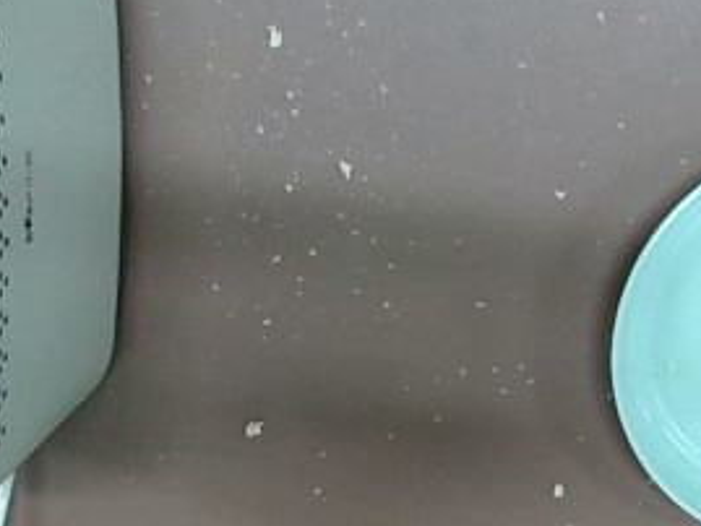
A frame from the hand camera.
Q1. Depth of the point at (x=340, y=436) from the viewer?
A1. approx. 490 millimeters

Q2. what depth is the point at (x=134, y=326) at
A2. approx. 486 millimeters

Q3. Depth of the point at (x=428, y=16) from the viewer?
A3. approx. 443 millimeters

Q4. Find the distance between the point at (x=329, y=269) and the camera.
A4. approx. 472 millimeters

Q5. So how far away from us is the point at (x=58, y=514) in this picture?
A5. approx. 511 millimeters

